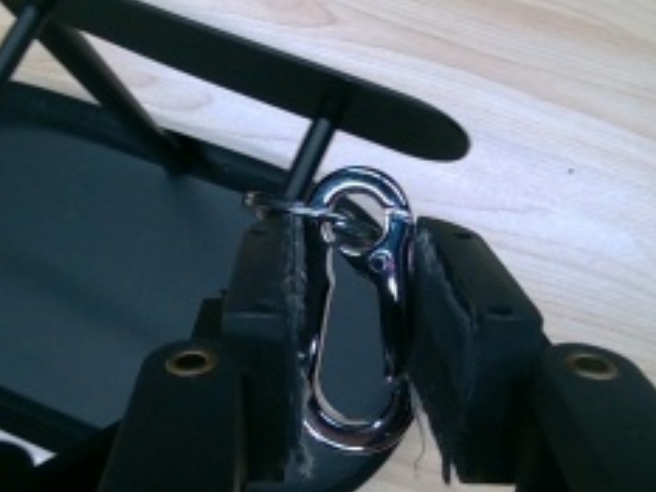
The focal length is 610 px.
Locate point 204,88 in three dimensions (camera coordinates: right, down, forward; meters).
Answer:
(-0.065, -0.083, 0.320)

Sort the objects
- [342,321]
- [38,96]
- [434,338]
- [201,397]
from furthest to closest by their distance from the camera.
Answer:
[38,96] > [342,321] > [434,338] > [201,397]

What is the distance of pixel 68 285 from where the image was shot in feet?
0.989

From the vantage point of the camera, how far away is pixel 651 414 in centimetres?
6.5

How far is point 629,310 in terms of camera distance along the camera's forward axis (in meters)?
0.292

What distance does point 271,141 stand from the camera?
1.027ft

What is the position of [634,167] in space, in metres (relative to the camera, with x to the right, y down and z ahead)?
(0.150, -0.039, 0.304)

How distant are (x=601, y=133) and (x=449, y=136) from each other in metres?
0.233

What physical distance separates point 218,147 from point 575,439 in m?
0.244

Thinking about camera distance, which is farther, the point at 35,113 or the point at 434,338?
the point at 35,113

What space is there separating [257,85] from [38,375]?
0.775ft

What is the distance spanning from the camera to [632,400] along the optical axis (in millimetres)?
67

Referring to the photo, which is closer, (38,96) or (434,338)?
(434,338)

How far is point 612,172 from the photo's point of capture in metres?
0.304

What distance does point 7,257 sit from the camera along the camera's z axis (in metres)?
0.306

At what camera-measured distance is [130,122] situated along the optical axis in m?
0.245

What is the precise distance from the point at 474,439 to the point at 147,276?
0.246 metres

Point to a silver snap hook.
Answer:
(344, 428)
